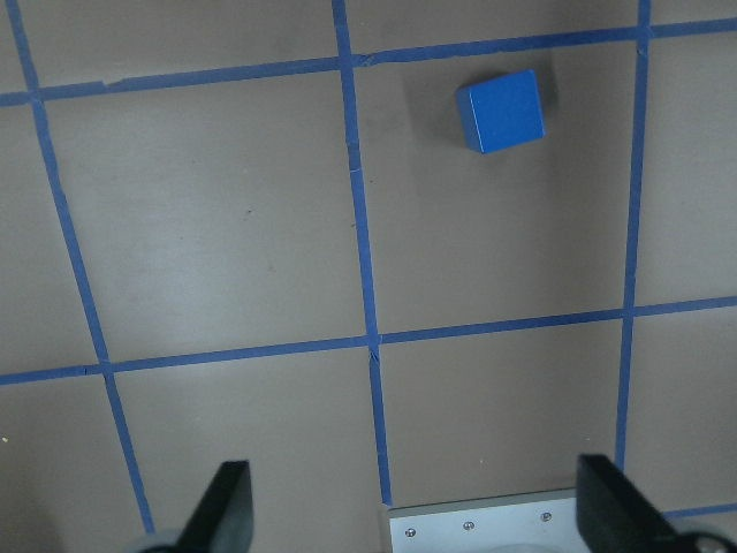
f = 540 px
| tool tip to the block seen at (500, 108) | 303 millimeters |
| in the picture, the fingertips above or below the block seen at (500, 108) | below |
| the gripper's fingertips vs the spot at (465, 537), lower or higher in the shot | higher |
